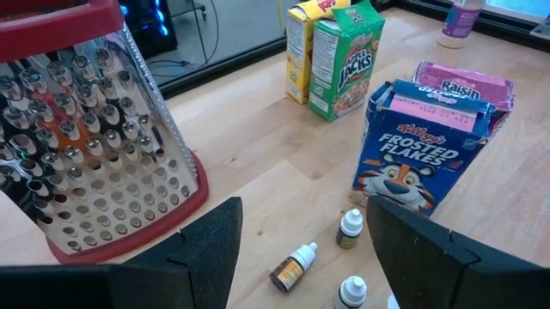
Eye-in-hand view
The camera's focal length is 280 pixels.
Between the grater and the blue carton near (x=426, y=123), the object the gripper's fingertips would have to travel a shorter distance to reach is the blue carton.
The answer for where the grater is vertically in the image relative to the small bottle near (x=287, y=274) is up.
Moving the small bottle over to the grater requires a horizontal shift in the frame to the left.
